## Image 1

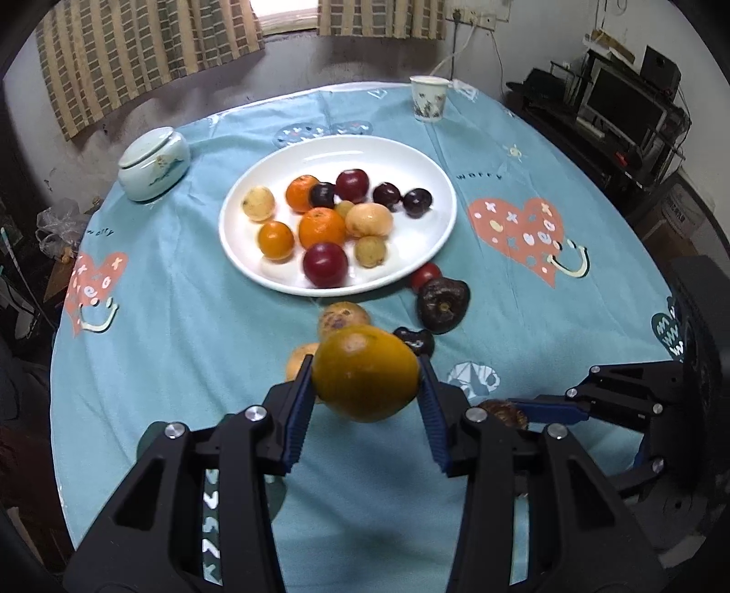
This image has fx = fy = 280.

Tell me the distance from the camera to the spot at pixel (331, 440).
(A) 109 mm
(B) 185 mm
(B)
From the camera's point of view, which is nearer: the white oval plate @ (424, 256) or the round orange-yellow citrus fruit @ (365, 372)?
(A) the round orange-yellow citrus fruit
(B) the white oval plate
(A)
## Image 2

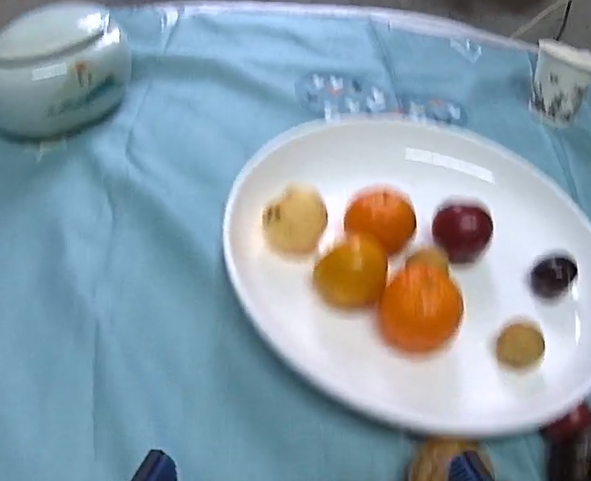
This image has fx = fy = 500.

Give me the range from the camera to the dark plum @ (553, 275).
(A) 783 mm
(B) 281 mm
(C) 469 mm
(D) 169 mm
(B)
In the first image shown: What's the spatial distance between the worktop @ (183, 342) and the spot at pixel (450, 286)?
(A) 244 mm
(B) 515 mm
(A)
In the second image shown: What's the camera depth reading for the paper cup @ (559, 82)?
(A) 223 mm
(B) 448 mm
(B)
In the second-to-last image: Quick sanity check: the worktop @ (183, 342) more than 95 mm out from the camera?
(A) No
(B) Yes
(B)
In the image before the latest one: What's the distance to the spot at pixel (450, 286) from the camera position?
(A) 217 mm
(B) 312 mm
(A)
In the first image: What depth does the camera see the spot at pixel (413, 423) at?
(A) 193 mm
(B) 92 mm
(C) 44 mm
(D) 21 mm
(A)
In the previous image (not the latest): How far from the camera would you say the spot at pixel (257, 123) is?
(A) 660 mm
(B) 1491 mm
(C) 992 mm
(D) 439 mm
(D)
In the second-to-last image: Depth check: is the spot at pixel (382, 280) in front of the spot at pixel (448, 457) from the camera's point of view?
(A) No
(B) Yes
(A)
